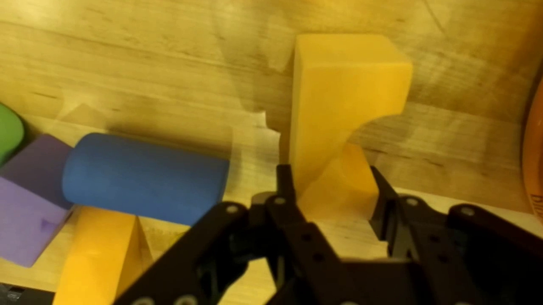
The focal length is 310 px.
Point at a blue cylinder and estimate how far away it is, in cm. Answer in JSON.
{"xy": [129, 176], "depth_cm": 14.5}
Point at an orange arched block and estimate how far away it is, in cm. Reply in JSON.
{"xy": [353, 70], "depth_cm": 10.8}
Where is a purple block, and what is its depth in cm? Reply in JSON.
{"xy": [34, 206], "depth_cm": 16.0}
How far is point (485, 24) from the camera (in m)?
0.13
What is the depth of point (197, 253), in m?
0.09
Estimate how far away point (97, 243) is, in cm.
20.6
